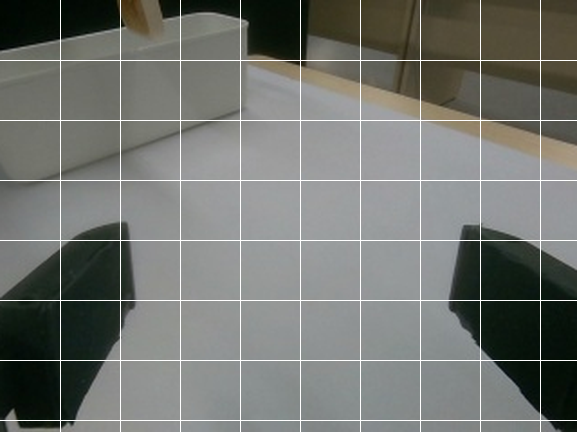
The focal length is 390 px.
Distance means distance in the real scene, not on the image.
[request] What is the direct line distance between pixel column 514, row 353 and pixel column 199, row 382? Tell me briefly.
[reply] Straight line: 6.1 inches.
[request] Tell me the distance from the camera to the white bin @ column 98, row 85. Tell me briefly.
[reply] Looks like 13.0 inches.
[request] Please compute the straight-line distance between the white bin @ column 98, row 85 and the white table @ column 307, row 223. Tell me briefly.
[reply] approx 8.7 inches
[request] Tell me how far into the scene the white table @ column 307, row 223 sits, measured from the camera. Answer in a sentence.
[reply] I'd say 11.7 inches.
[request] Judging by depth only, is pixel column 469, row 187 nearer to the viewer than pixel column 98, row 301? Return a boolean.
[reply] False
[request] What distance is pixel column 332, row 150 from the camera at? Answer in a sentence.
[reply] It's roughly 15.2 inches from the lens.
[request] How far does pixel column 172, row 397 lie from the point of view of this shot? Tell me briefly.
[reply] Around 7.5 inches.
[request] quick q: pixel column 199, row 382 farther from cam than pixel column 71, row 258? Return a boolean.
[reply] True
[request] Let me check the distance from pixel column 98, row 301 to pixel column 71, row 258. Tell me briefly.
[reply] 0.4 inches or so.
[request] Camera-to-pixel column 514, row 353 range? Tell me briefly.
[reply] 3.4 inches, roughly.
